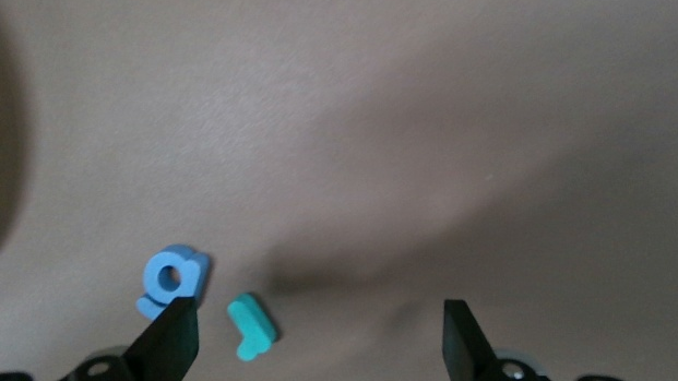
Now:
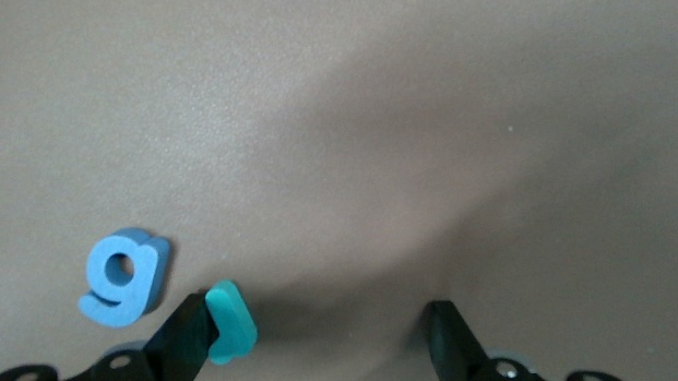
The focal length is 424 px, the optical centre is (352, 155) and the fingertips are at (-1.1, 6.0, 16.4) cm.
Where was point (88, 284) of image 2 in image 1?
[144, 288]
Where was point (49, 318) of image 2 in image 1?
[112, 313]
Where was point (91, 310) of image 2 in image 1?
[146, 309]
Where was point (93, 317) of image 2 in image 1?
[147, 315]
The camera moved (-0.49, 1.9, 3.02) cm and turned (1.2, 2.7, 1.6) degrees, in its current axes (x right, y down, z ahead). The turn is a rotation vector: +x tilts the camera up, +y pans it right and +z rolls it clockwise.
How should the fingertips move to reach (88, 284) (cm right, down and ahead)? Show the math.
Same point in image 1: (144, 288)
Lens distortion: small
Corrected for the turn = (144, 288) rotated by (-1.2, -2.7, -1.6) degrees = (121, 307)
Disparity in x = 121 - 88 = 33 px
Pixels from centre = 121 - 352 = -231 px
Depth = (focal length × move right - pixels from centre × move ahead) / disparity = (424 × (-0.49) - (-231) × 3.02) / 33 = (-207.76 - (-697.62)) / 33 = 489.86 / 33 = 14.8 cm
Right of the camera = (x - centre x) × depth / focal length = (88 - 352) × 14.8 / 424 = -9.2 cm
Down from the camera = (y - centre y) × depth / focal length = (284 - 155) × 14.8 / 424 = 4.5 cm
Offset = (right, down, depth) - fingertips = (-9.2, 4.5, 14.8) - (-1.1, 6.0, 16.4) = (-8.1, -1.5, -1.6) cm
Is that point where the fingertips would close? no
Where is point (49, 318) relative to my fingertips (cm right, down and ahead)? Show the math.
Same point in image 1: (112, 313)
Lens distortion: small
Corrected for the turn = (112, 313) rotated by (-1.2, -2.7, -1.6) degrees = (88, 335)
Disparity in x = 88 - 49 = 39 px
Pixels from centre = 88 - 352 = -264 px
Depth = (focal length × move right - pixels from centre × move ahead) / disparity = (424 × (-0.49) - (-264) × 3.02) / 39 = (-207.76 - (-797.28)) / 39 = 589.52 / 39 = 15.1 cm
Right of the camera = (x - centre x) × depth / focal length = (49 - 352) × 15.1 / 424 = -10.8 cm
Down from the camera = (y - centre y) × depth / focal length = (318 - 155) × 15.1 / 424 = 5.8 cm
Offset = (right, down, depth) - fingertips = (-10.8, 5.8, 15.1) - (-1.1, 6.0, 16.4) = (-9.7, -0.2, -1.3) cm
Is that point where the fingertips would close? no
